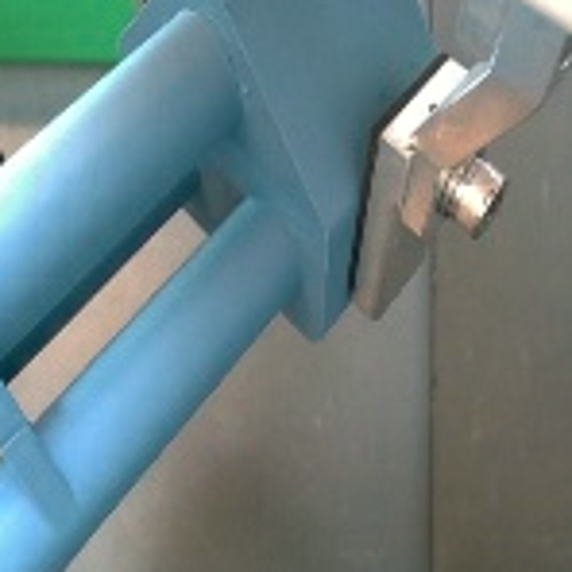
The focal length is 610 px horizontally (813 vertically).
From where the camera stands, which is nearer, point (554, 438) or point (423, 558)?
point (554, 438)

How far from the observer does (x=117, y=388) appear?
10.4 centimetres

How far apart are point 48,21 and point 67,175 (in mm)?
246

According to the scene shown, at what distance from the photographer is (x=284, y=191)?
4.57 inches

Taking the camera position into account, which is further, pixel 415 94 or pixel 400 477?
pixel 400 477

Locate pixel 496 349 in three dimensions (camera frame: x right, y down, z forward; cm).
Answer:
(7.5, 1.7, 22.1)

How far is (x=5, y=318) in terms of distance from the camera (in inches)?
3.56

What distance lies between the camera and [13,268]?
0.09 m

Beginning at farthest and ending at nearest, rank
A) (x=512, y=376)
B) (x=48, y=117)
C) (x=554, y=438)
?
1. (x=48, y=117)
2. (x=512, y=376)
3. (x=554, y=438)

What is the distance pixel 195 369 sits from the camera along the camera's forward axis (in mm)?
111

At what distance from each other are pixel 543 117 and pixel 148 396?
0.20 meters

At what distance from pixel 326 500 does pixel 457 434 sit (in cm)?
5.1

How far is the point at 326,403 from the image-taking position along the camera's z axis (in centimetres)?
24.2

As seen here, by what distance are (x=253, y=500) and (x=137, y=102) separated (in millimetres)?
148

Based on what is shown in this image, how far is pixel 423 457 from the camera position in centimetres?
23.3

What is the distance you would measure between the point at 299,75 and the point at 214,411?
14.8cm

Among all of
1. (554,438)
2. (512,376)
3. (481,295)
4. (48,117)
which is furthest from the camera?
(48,117)

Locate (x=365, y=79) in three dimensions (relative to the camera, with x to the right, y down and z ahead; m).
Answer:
(0.015, -0.030, 0.117)

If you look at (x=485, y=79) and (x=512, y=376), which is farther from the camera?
(x=512, y=376)

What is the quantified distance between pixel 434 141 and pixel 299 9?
3.2cm

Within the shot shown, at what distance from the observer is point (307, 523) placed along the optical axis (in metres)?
0.22

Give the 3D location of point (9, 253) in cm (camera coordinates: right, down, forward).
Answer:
(-4.3, -0.4, 9.0)

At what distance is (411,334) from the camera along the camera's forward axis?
25.6cm
